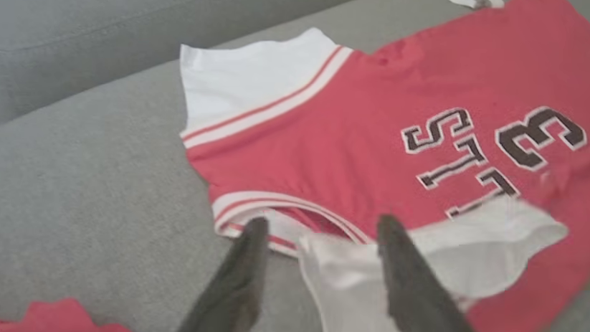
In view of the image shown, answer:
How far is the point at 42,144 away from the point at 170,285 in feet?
0.520

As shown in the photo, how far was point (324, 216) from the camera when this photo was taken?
20.2 cm

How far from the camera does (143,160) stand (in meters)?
0.249

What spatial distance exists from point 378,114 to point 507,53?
16.5 centimetres

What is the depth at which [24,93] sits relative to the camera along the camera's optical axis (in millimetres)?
399

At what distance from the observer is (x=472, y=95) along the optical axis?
0.930 feet

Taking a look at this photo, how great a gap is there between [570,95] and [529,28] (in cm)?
10.1

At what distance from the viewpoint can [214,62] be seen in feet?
1.067

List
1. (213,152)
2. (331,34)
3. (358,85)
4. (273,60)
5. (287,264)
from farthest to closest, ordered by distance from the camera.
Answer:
(331,34) → (273,60) → (358,85) → (213,152) → (287,264)

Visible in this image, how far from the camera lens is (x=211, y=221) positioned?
218 millimetres

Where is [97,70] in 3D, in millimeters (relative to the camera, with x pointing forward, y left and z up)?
(414, 220, 106)

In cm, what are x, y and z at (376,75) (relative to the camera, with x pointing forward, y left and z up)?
(28.8, -6.7, 7.3)

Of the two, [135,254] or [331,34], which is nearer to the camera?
[135,254]

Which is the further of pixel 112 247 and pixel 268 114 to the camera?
pixel 268 114

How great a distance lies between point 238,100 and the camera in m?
0.282

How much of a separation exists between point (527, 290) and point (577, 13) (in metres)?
0.330

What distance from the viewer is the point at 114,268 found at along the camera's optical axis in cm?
20.0
